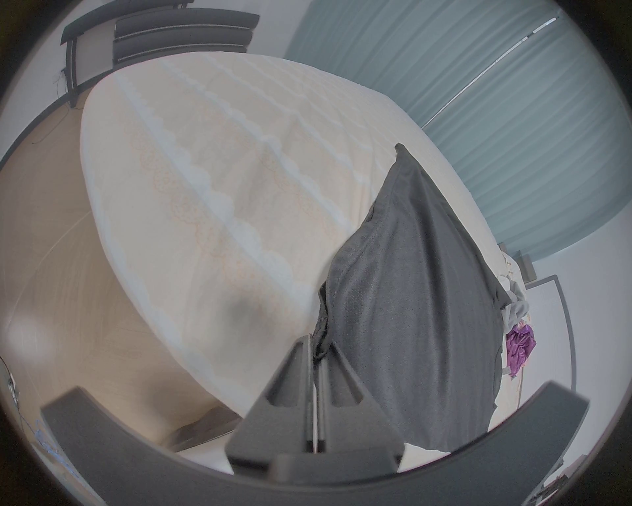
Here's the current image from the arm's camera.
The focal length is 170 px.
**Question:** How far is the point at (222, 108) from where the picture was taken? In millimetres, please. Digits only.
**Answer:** 133

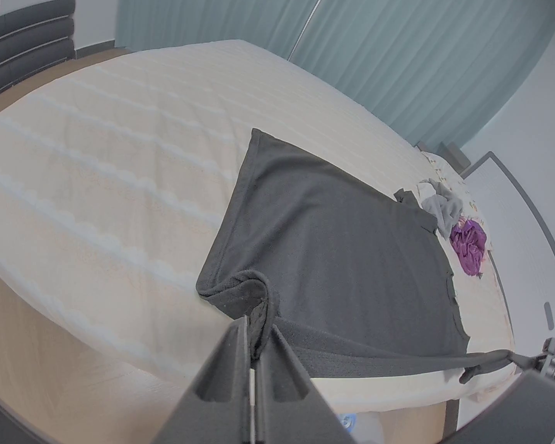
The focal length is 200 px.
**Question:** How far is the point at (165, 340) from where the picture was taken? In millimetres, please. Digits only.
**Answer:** 137

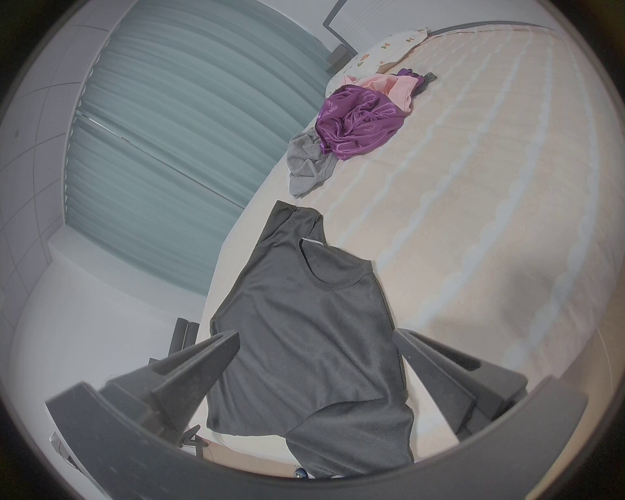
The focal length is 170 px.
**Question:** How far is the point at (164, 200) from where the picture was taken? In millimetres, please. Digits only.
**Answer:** 1407

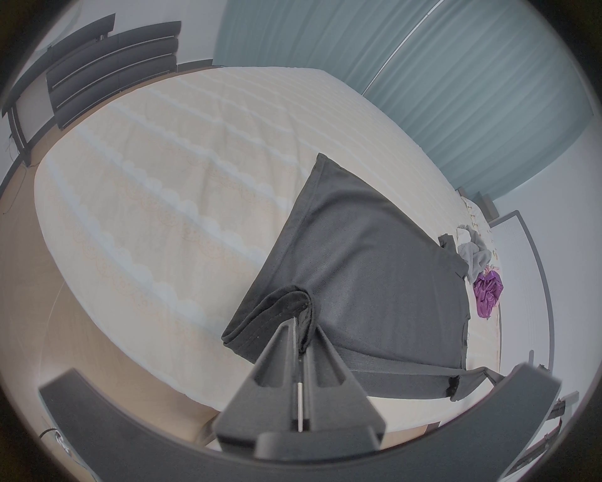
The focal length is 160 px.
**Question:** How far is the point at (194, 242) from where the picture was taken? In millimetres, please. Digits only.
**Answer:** 140

